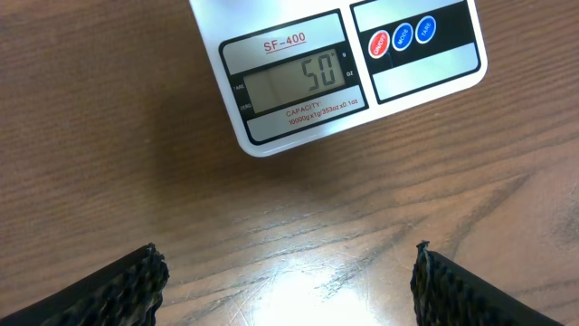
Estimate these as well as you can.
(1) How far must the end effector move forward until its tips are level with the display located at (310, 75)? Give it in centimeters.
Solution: 8.8
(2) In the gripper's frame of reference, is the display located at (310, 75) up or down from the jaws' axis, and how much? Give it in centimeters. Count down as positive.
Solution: -4.6
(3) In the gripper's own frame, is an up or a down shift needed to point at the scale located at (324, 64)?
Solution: up
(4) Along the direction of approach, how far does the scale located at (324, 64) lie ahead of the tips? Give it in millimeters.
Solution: 91
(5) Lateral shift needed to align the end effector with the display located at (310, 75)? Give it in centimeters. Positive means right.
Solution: 1.1
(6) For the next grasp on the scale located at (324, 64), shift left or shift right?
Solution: right
